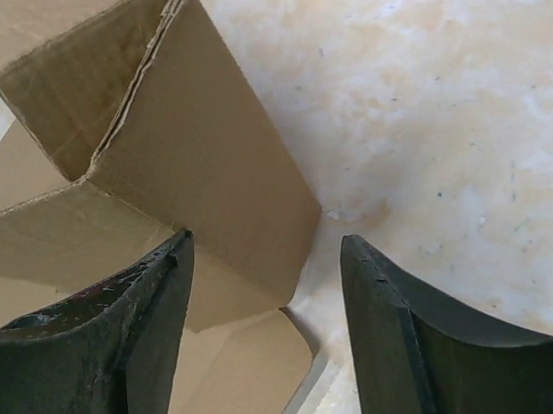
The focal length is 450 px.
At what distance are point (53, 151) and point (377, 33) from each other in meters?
0.246

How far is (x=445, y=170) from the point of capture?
25.8 centimetres

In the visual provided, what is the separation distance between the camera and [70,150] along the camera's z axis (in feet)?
0.390

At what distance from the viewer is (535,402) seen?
48 millimetres

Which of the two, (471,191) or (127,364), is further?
(471,191)

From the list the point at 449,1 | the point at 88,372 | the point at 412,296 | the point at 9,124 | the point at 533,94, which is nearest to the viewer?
the point at 88,372

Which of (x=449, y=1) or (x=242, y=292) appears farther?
(x=449, y=1)

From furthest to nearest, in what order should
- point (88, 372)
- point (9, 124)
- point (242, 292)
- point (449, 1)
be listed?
point (9, 124) → point (449, 1) → point (242, 292) → point (88, 372)

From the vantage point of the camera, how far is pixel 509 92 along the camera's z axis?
0.256 metres

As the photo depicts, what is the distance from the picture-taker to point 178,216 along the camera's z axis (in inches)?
6.05

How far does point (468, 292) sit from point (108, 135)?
200mm

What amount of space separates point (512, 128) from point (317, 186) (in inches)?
4.65

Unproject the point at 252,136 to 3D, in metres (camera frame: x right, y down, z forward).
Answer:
(-0.010, -0.029, 0.183)

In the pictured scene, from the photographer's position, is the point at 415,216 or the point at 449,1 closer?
the point at 415,216

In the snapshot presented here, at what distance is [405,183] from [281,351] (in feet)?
0.407

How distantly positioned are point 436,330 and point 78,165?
0.101 m

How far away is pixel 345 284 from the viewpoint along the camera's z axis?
0.145 metres

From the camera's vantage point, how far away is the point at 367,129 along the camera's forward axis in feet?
0.928

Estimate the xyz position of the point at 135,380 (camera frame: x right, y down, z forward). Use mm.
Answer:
(-28, 34, 89)

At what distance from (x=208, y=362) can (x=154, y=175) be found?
181 mm

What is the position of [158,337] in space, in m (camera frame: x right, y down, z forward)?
(-0.028, 0.030, 0.105)

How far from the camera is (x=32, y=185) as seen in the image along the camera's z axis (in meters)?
0.385

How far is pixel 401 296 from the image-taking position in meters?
0.092
